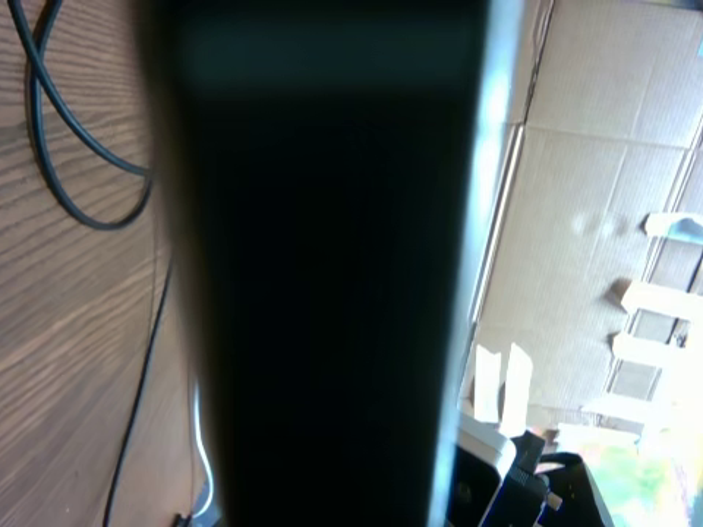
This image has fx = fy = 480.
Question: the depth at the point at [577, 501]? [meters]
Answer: 0.25 m

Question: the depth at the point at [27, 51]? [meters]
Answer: 0.22 m

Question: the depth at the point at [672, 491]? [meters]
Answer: 1.17 m

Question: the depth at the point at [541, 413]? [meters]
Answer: 1.09 m

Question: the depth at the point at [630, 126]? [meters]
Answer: 0.88 m

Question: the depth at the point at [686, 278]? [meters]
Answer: 0.98 m

